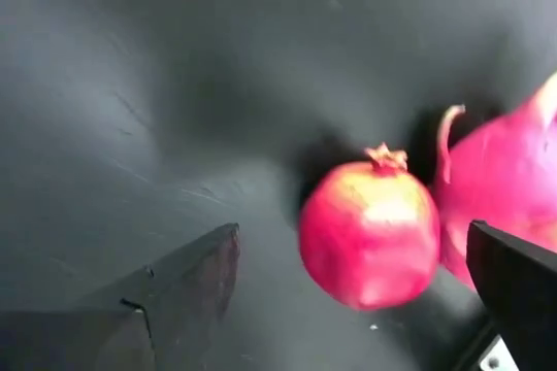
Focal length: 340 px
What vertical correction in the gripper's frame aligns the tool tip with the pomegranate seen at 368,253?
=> Down: 3.7 centimetres.
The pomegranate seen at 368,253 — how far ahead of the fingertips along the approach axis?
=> Roughly 5.0 centimetres.
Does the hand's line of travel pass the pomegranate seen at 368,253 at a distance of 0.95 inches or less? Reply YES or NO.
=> NO.
